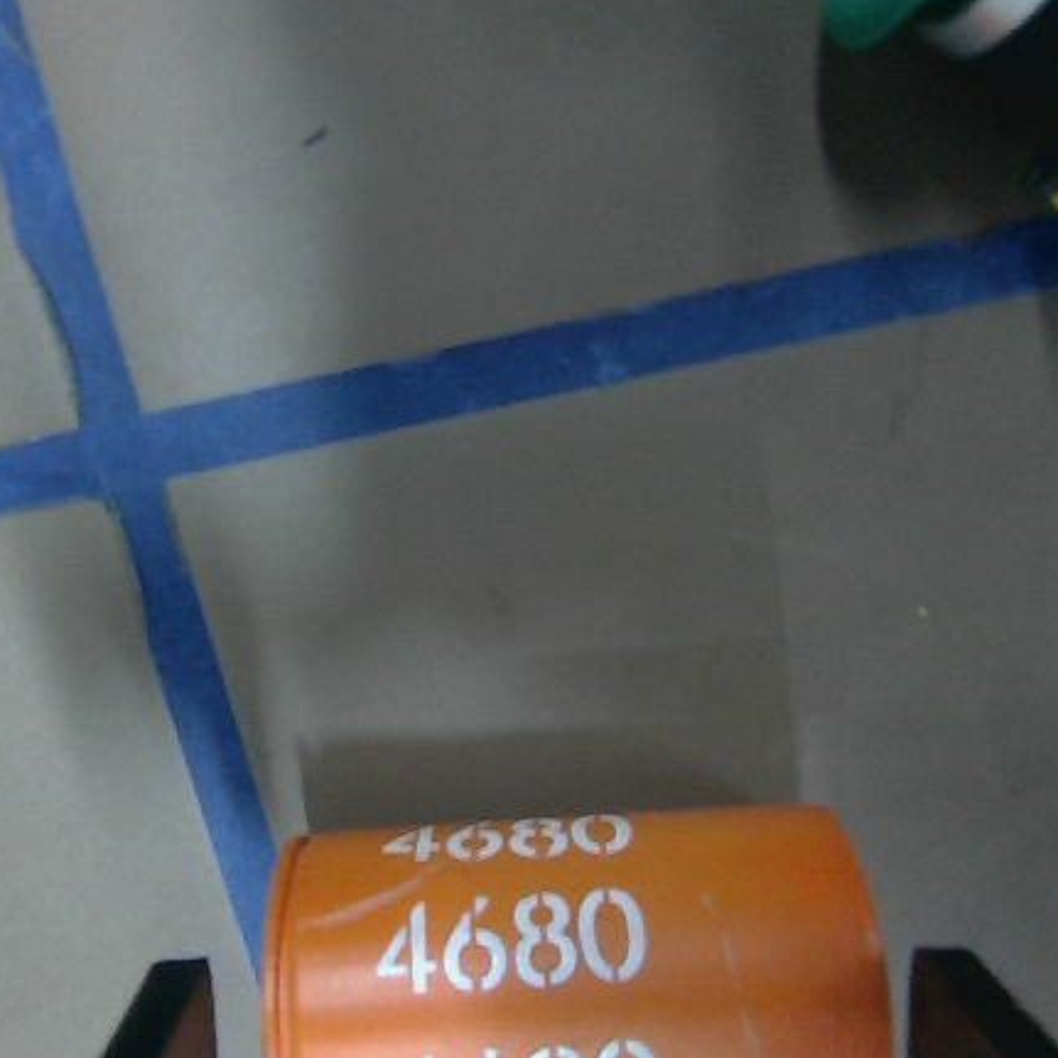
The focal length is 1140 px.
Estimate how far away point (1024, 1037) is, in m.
0.12
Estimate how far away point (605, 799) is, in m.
0.18
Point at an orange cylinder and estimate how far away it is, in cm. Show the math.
Position in the image: (649, 983)
Endpoints: (267, 1001), (884, 972)
Size in pixels = sqrt((884 - 267)^2 + (1001 - 972)^2) = 618 px
Physical size ≈ 7.9 cm
Distance = focal length * physical size / size in pixels = 1140 * 7.9 / 618 = 14.6 cm
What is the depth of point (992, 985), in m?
0.13
